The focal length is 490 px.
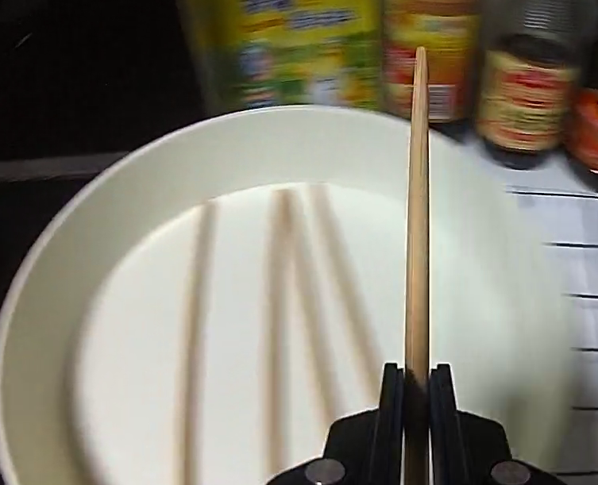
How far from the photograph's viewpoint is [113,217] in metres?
0.302

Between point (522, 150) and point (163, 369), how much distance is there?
0.292 metres

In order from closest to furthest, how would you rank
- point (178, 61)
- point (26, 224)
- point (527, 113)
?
1. point (527, 113)
2. point (178, 61)
3. point (26, 224)

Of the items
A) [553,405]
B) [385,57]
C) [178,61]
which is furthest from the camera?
[385,57]

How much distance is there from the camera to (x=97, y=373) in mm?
268

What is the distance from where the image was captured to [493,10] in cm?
28.8

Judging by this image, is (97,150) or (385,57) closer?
(385,57)

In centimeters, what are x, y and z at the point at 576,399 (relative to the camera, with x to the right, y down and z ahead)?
(15.3, 9.0, 23.2)

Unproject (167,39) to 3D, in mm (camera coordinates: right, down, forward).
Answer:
(-102, -146, 327)

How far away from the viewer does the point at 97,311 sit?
29.6 centimetres

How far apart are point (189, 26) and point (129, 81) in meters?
0.075

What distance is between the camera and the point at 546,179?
0.342 metres

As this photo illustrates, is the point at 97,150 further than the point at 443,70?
Yes

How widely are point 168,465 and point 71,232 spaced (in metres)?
0.147

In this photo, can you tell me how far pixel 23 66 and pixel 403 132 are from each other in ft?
1.108

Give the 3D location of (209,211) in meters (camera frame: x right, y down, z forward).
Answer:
(-0.062, -0.021, 0.332)

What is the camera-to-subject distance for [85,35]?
333mm

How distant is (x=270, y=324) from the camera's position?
10.66 inches

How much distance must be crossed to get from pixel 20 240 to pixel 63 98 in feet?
0.424

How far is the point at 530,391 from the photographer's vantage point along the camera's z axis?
0.206 m

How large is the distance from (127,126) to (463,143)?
286 millimetres

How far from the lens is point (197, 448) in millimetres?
231

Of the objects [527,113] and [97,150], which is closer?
[527,113]
